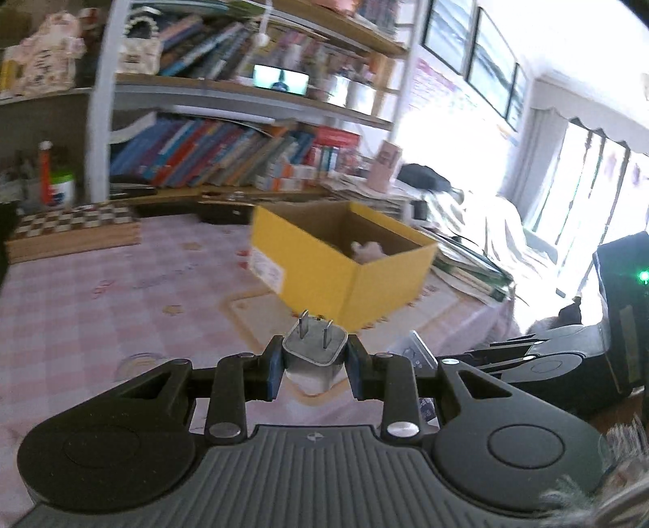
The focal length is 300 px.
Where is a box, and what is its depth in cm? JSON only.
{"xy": [300, 252], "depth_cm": 41.0}
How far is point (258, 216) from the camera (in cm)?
46.9
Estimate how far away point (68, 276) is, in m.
0.37
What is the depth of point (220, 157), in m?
0.77
